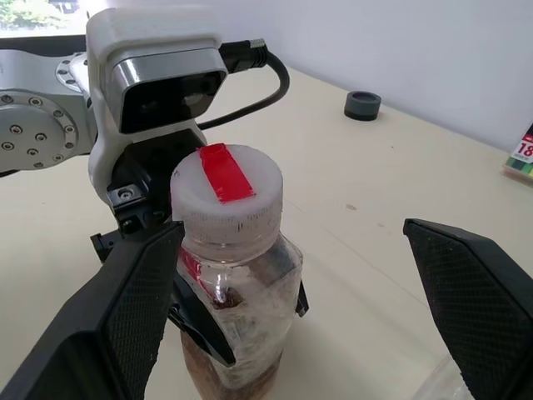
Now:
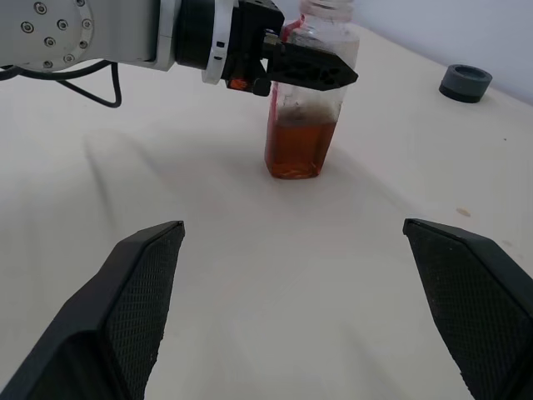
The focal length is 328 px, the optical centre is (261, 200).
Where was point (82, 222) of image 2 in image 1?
[48, 257]
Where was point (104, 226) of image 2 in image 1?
[67, 257]
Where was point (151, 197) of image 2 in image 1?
[103, 231]
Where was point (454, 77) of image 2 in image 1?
[352, 102]
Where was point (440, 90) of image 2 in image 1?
[344, 113]
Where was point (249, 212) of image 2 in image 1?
hidden
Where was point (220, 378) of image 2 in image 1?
hidden
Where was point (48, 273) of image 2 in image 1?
[24, 298]
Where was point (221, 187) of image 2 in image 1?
hidden
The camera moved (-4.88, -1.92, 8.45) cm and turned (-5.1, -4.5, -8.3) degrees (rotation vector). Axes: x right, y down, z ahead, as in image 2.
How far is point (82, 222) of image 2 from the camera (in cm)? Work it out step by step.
In image 1: (48, 257)
Lens distortion: small
Without the rotation = (48, 257) rotated by (5.1, 4.5, 8.3) degrees = (81, 198)
Parallax in y = 198 − 222 = -24 px
Pixels from centre = 198 − 200 = -2 px
Depth = (focal length × move down − pixels from centre × move ahead) ÷ parallax = (328 × (-1.92) − (-2) × 8.45) ÷ (-24) = (-629.76 − (-16.9)) ÷ (-24) = -612.86 ÷ (-24) = 25.5 cm
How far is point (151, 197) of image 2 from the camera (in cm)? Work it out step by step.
In image 1: (103, 231)
Lens distortion: small
Without the rotation = (103, 231) rotated by (5.1, 4.5, 8.3) degrees = (133, 181)
Parallax in x = 133 − 151 = -18 px
Pixels from centre = 133 − 261 = -128 px
Depth = (focal length × move right − pixels from centre × move ahead) ÷ parallax = (328 × (-4.88) − (-128) × 8.45) ÷ (-18) = (-1600.64 − (-1081.6)) ÷ (-18) = -519.04 ÷ (-18) = 28.8 cm
